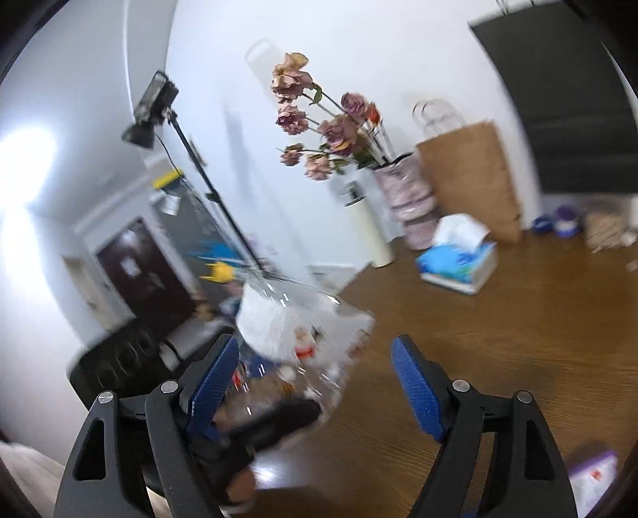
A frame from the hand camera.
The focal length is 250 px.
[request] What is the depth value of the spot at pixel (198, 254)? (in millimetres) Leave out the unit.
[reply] 2464
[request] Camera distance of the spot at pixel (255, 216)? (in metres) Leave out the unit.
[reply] 1.591
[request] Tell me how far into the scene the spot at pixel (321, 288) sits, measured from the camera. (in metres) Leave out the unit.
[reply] 1.492
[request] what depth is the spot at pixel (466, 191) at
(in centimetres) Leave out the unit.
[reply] 44.4
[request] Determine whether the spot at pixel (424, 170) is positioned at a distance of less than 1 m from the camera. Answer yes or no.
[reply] Yes.
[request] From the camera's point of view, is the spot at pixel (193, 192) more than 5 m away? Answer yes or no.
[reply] No.
